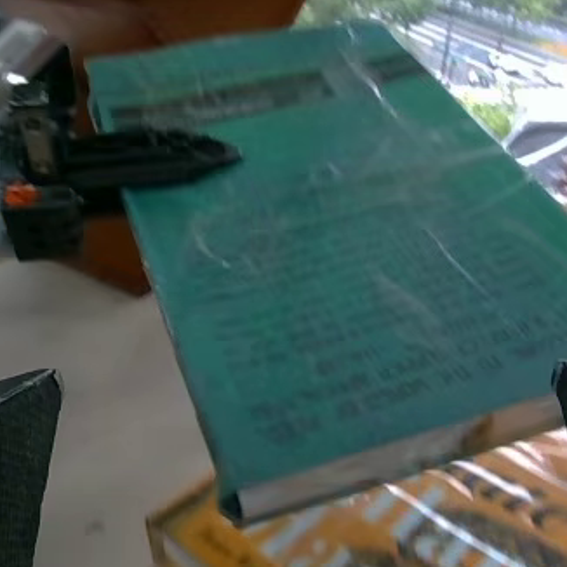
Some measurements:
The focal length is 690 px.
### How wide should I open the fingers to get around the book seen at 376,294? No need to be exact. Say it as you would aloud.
one hundred forty-nine millimetres

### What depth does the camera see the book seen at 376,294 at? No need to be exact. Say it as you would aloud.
two hundred twenty-five millimetres

